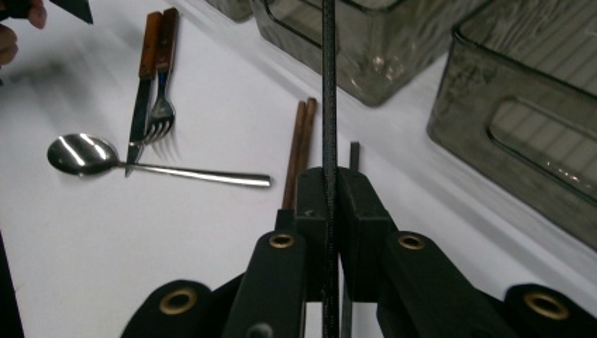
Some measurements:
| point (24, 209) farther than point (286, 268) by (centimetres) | 17.9 |
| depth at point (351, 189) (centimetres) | 8.6 |
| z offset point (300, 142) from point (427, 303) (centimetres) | 16.3 |
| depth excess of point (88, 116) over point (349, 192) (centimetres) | 19.9 |
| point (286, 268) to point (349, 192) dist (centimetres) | 3.2 |
